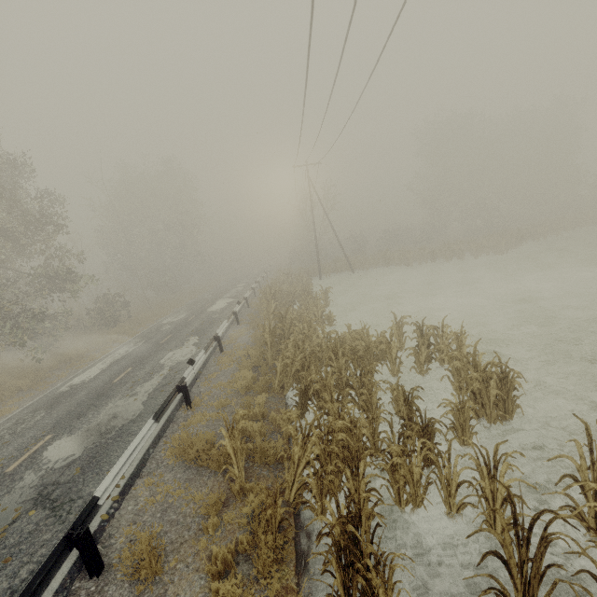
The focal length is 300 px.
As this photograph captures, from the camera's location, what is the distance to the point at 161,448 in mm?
7988

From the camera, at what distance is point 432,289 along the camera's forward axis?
68.9 ft

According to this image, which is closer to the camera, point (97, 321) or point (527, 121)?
point (97, 321)

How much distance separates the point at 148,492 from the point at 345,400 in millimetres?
4770

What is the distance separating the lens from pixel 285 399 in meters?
9.67

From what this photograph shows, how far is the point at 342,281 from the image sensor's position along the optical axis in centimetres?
3081

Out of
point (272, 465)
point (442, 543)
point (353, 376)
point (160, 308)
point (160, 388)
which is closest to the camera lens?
point (442, 543)

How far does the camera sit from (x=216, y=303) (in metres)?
28.2

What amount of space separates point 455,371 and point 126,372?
44.4ft

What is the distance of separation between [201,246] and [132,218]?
70.1 feet

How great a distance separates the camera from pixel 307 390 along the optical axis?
836 centimetres

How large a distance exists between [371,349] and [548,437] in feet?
15.8

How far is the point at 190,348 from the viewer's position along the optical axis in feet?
51.8

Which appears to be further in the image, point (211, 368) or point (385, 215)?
point (385, 215)

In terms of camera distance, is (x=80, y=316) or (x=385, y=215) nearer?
(x=80, y=316)

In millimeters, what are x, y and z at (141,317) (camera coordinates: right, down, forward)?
(-14653, 1783, 27828)

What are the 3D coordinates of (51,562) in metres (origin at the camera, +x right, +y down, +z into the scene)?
(-3.66, 3.91, 4.43)

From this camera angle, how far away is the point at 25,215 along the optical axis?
1605 cm

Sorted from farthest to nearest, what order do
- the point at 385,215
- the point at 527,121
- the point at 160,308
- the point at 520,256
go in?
the point at 385,215 → the point at 527,121 → the point at 160,308 → the point at 520,256

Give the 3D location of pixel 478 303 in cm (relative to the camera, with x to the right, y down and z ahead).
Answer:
(981, 28, 1622)

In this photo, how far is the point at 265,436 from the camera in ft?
24.9
